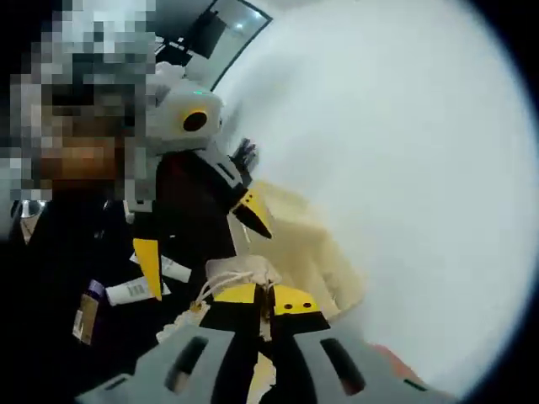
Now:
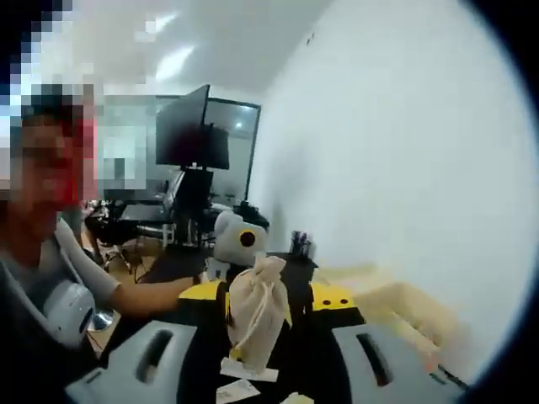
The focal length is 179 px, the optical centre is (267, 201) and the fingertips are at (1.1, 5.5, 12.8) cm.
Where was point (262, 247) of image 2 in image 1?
[211, 135]
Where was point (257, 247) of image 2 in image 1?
[205, 133]
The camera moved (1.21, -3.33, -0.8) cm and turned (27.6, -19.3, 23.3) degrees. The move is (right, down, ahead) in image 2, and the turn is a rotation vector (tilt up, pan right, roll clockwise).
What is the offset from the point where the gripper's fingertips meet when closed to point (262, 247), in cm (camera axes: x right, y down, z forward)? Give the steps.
Match in image 1: (211, 135)
Lens distortion: too large to triangulate
Depth by eye ≈ 25.1 cm
Right of the camera = (x − centre x) × depth ÷ focal length = (262 − 267) × 25.1 ÷ 179 = -0.7 cm
Down from the camera = (y − centre y) × depth ÷ focal length = (247 − 201) × 25.1 ÷ 179 = 6.5 cm
Offset = (right, down, depth) − fingertips = (-0.7, 6.5, 25.1) − (1.1, 5.5, 12.8) = (-1.8, 1.0, 12.3) cm
Between the fingers? no
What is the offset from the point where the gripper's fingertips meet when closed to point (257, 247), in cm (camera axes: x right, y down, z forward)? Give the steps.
Match in image 1: (205, 133)
Lens distortion: too large to triangulate
Depth by eye ≈ 24.7 cm
Right of the camera ≈ -1.5 cm
Down from the camera ≈ 6.5 cm
Offset = (right, down, depth) − fingertips = (-1.5, 6.5, 24.7) − (1.1, 5.5, 12.8) = (-2.6, 1.0, 11.9) cm
Between the fingers? no
